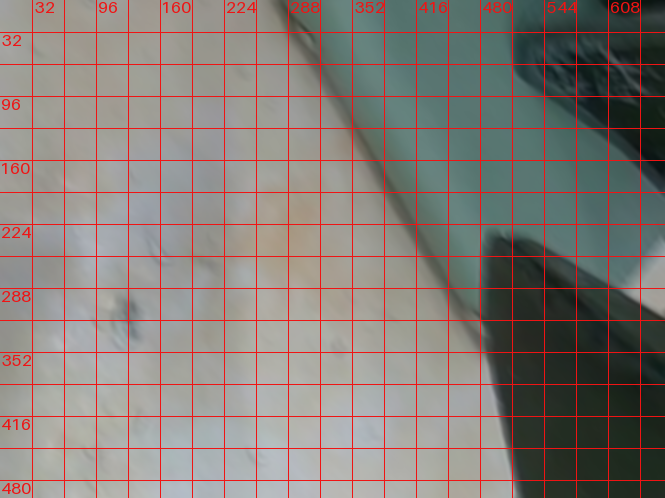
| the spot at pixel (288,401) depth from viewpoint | 9.0in |
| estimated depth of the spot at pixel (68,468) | 8.0in |
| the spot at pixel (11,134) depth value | 7.6in |
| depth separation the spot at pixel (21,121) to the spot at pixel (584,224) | 2.4in |
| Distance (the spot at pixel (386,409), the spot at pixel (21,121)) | 3.9in |
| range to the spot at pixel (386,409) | 9.6in |
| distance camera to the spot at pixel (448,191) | 9.2in |
